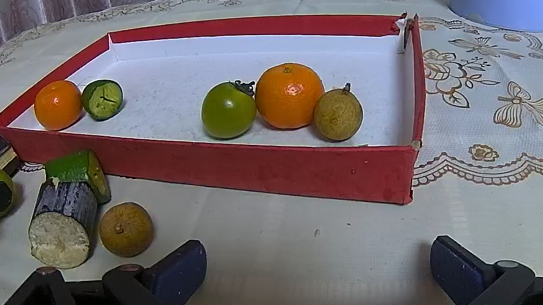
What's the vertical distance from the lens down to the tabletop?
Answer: The camera is at 12.9cm.
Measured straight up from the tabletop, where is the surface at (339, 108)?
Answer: It's 2.3cm up.
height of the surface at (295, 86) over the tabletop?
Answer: Its height is 3.0cm.
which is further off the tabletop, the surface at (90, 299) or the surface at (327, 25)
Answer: It's the surface at (90, 299).
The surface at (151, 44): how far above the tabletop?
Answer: It's 1.6cm up.
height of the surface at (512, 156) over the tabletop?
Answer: Its height is 0.0cm.
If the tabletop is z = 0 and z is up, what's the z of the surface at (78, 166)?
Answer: Its height is 2.7cm.
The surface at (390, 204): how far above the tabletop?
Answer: It's 0.0cm up.
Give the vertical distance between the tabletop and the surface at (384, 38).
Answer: It's 1.8cm up.
